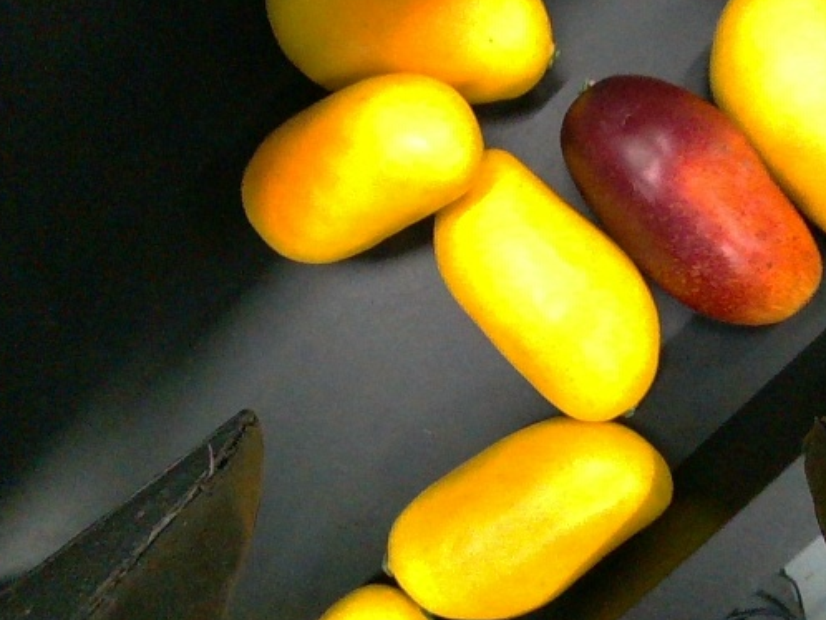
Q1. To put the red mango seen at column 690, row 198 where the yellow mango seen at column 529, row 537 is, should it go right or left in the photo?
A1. left

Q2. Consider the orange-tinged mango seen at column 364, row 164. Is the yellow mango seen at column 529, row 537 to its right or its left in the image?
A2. right

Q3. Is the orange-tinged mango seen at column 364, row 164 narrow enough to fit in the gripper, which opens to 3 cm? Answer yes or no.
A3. no

